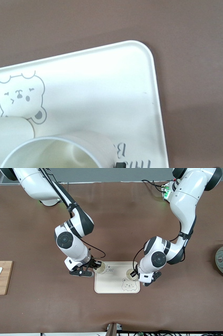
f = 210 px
[INFO] the tray at (99, 92) vs point (201, 93) closest: Point (201, 93).
[INFO] point (65, 165) vs point (35, 49) closest: Point (65, 165).
[INFO] point (160, 32) vs point (22, 152) closest: Point (22, 152).
[INFO] point (30, 115) depth estimate: 36 cm.
[INFO] point (21, 132) depth estimate: 33 cm.
